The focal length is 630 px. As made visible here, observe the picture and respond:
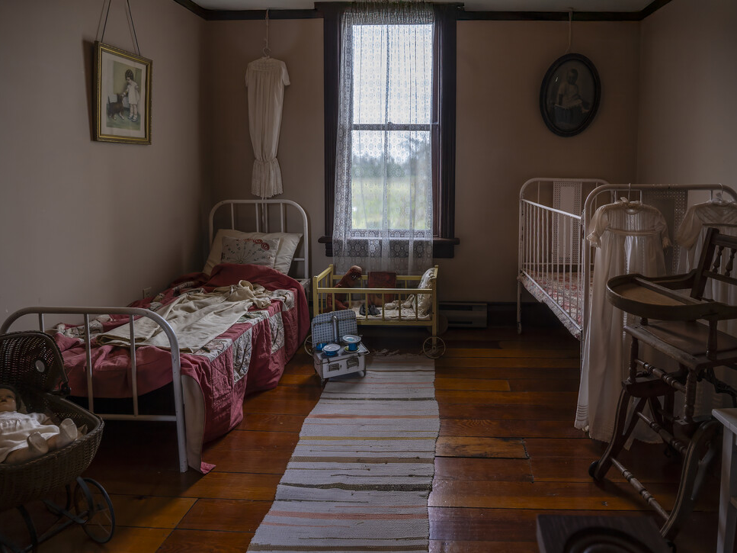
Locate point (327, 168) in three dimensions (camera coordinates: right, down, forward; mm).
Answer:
(-302, -786, 4576)

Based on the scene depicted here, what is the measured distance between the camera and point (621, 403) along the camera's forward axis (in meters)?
2.28

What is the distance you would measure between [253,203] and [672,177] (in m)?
2.85

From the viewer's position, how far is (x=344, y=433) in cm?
281

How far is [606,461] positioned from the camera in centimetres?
233

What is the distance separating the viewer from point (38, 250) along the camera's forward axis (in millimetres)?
2775

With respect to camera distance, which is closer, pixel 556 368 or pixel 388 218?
pixel 556 368

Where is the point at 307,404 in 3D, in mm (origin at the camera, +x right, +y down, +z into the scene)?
(-308, 647, 3158)

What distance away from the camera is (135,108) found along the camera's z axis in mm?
3513

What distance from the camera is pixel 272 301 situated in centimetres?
369

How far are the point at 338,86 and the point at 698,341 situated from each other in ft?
10.1

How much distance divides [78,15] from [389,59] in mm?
2031

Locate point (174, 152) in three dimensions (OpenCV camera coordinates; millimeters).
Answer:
(-1272, -811, 4099)

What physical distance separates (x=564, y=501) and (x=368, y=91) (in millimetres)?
3065

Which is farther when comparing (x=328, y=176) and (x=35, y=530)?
(x=328, y=176)

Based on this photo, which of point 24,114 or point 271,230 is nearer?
point 24,114

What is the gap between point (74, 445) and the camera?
1853 mm

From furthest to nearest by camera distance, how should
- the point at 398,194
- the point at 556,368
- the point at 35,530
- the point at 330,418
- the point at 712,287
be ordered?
the point at 398,194
the point at 556,368
the point at 330,418
the point at 712,287
the point at 35,530

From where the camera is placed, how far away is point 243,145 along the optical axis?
15.3ft

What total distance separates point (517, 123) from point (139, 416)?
3.28 meters

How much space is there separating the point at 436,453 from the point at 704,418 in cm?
103

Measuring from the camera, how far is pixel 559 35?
4417mm

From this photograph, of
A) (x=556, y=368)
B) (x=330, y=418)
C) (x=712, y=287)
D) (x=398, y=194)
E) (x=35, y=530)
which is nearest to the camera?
(x=35, y=530)
